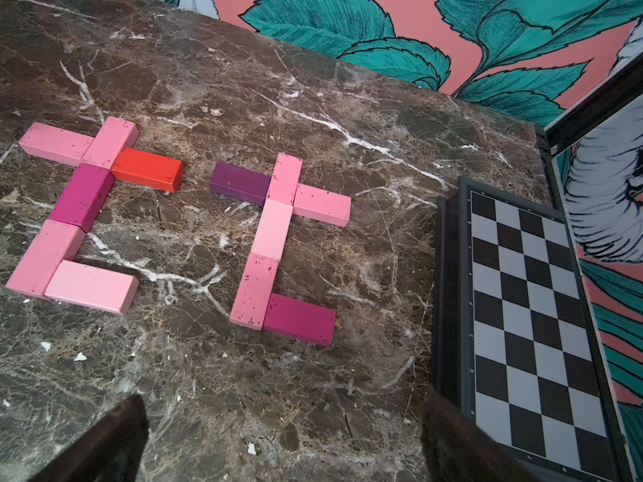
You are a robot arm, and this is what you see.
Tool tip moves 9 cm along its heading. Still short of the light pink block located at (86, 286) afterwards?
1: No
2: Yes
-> 2
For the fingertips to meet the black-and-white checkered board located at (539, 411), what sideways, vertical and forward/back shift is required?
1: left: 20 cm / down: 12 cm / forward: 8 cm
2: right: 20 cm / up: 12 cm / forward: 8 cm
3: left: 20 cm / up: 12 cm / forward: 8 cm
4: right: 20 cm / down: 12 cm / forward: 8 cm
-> 4
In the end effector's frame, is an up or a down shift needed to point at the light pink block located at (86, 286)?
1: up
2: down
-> 2
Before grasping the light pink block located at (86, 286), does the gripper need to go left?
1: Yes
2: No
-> 1
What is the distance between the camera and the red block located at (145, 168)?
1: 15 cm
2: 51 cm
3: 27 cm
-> 3
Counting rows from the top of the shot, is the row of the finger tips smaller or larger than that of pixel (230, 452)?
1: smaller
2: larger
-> 1
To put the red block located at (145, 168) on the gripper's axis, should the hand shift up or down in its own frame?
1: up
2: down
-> 1
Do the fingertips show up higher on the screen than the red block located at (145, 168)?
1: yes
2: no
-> 2
